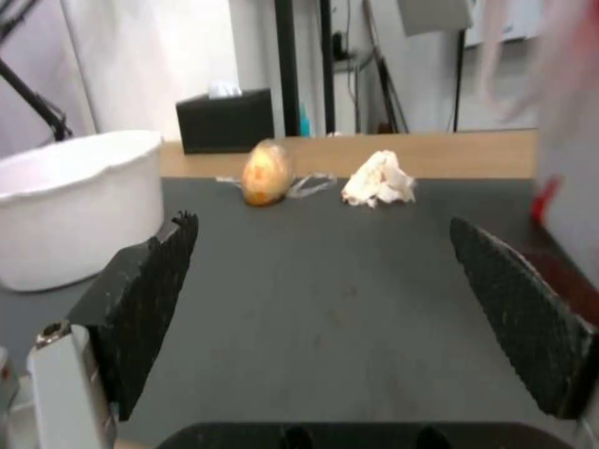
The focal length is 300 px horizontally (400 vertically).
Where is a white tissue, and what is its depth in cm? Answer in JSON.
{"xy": [379, 179], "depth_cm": 44.4}
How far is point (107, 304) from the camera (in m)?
0.075
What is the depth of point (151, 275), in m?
0.089
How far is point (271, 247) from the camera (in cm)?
36.5
